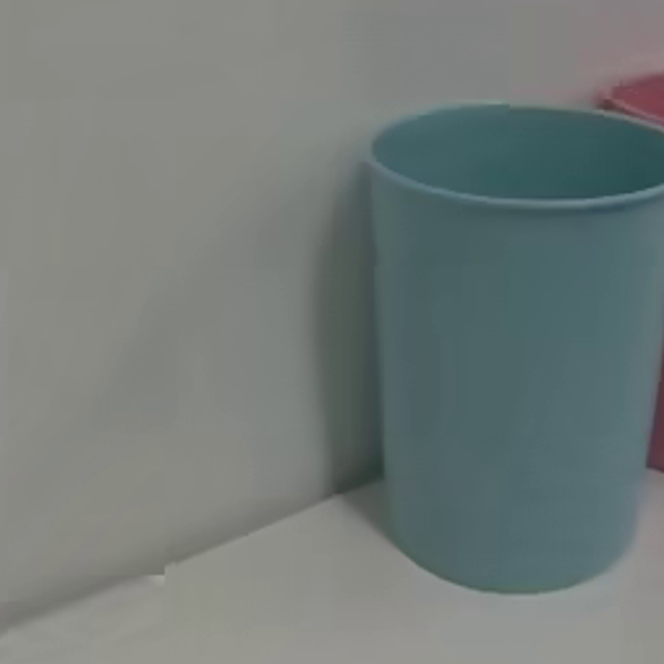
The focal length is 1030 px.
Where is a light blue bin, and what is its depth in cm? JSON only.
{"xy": [521, 304], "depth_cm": 46.5}
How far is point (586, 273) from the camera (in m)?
0.460
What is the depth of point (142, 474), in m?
0.545
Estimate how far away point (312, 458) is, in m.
0.614
